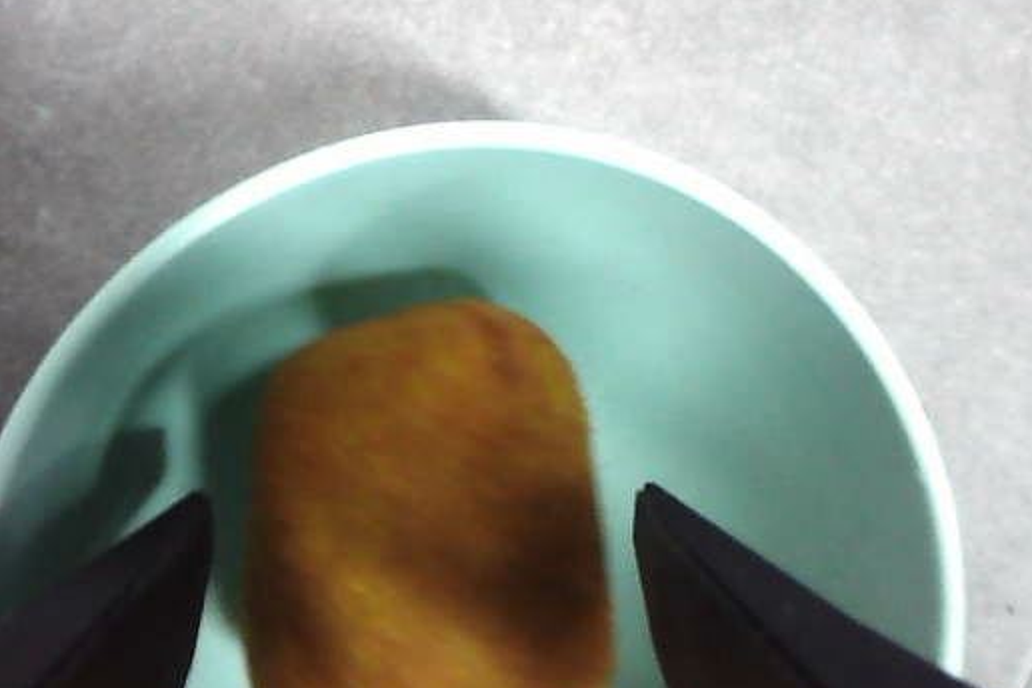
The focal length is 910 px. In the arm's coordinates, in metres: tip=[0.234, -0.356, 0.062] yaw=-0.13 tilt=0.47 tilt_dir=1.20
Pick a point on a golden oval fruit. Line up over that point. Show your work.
Golden oval fruit: pixel (429, 543)
Going straight down, the gripper lands at: (434, 515)
Error right in the picture ≈ -0.003 m
Error up in the picture ≈ -0.001 m
Picture right, in the arm's axes = (cos(yaw), sin(yaw)) = (cos(-0.13), sin(-0.13)) = (0.992, -0.130)
Picture up, in the arm's axes = (-sin(yaw), cos(yaw)) = (0.130, 0.992)
Move = error right × picture right + error up × picture up = -0.003 × (0.992, -0.130) + (-0.001) × (0.130, 0.992) = (-0.003, -0.001) m
New position = tip + move = (0.234, -0.356) + (-0.003, -0.001) = (0.231, -0.357) m
Distance to move = √((-0.003)² + (-0.001)²) = 0.003 m
Lined up before moving (within 0.02 m)? 0.003 < 0.02, so yes
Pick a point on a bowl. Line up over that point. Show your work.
Bowl: pixel (733, 339)
Going straight down, the gripper lands at: (434, 515)
Error right in the picture ≈ 0.043 m
Error up in the picture ≈ 0.024 m
Picture right, in the arm's axes = (cos(yaw), sin(yaw)) = (cos(-0.13), sin(-0.13)) = (0.992, -0.130)
Picture up, in the arm's axes = (-sin(yaw), cos(yaw)) = (0.130, 0.992)
Move = error right × picture right + error up × picture up = 0.043 × (0.992, -0.130) + 0.024 × (0.130, 0.992) = (0.046, 0.018) m
New position = tip + move = (0.234, -0.356) + (0.046, 0.018) = (0.280, -0.338) m
Distance to move = √(0.046² + 0.018²) = 0.049 m
Lined up before moving (within 0.02 m)? 0.049 ≥ 0.02, so no
